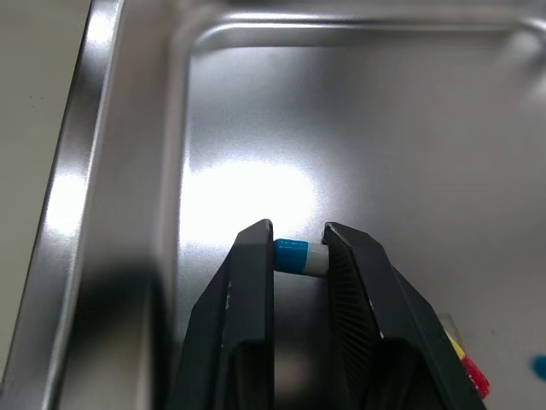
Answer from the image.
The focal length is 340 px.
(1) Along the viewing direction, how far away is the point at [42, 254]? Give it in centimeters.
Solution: 7.9 centimetres
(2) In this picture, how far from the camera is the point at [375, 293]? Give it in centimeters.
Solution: 6.5 centimetres
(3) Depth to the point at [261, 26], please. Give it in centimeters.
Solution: 14.1 centimetres
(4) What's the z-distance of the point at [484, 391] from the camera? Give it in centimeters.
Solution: 8.9 centimetres
